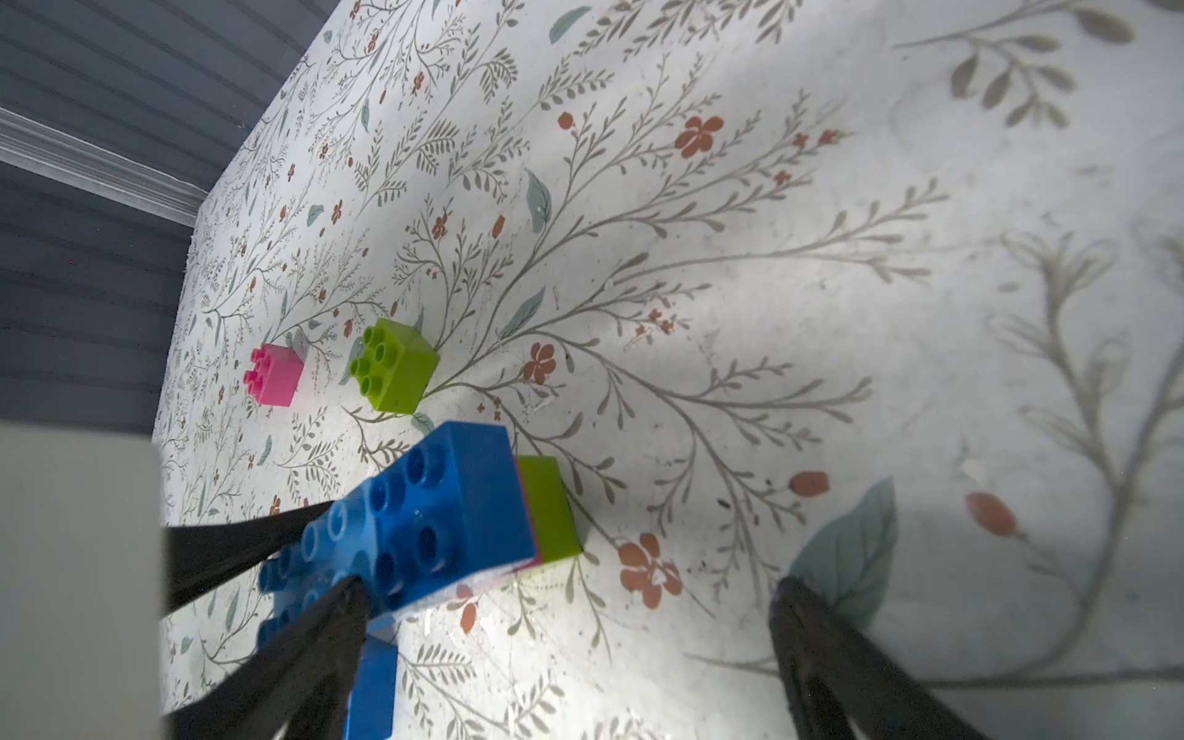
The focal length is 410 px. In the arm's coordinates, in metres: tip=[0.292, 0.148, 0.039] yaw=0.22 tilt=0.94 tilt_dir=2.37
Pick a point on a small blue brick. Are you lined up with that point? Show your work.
Small blue brick: at (433, 522)
Going straight down, the gripper lands at: (643, 576)
Gap right in the picture ≈ -0.019 m
Gap up in the picture ≈ 0.017 m
Picture right, in the arm's axes = (cos(yaw), sin(yaw)) = (cos(0.22), sin(0.22)) = (0.976, 0.218)
Picture up, in the arm's axes = (-sin(yaw), cos(yaw)) = (-0.218, 0.976)
Move = gap right · picture right + gap up · picture up = -0.019 · (0.976, 0.218) + 0.017 · (-0.218, 0.976) = (-0.022, 0.012) m
Target = tip + move = (0.292, 0.148) + (-0.022, 0.012) = (0.270, 0.160) m
Length of the move = √((-0.022)² + 0.012²) = 0.025 m
Lined up (within 0.02 m)? 0.025 ≥ 0.02, so no
